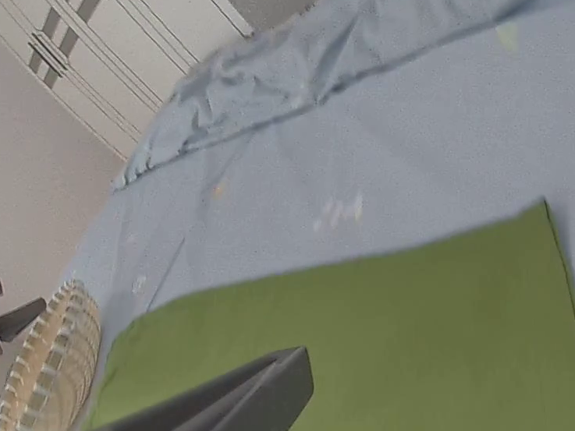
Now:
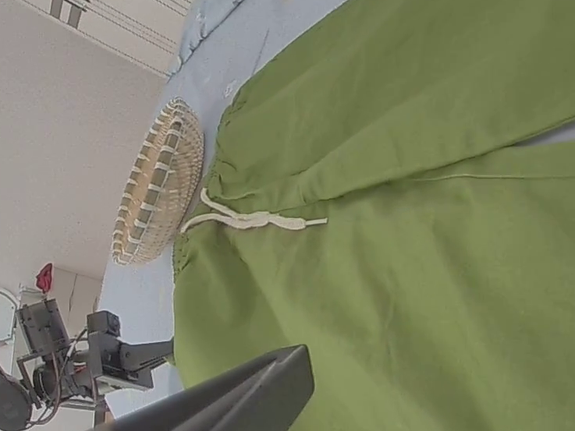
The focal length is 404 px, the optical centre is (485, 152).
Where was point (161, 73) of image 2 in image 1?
[123, 157]
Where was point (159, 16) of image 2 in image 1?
[130, 105]
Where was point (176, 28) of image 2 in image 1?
[145, 121]
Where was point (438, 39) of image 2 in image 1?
out of view
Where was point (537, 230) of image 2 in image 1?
out of view
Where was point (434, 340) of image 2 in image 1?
out of view
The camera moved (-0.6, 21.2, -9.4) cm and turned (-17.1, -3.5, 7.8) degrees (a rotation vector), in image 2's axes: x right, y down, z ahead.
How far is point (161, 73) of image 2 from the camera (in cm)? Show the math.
Same point in image 1: (123, 157)
Lens distortion: too large to triangulate
Depth by eye ~ 197.0 cm
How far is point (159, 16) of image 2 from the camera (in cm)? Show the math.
Same point in image 1: (130, 105)
Lens distortion: too large to triangulate
Depth by eye ~ 155.7 cm
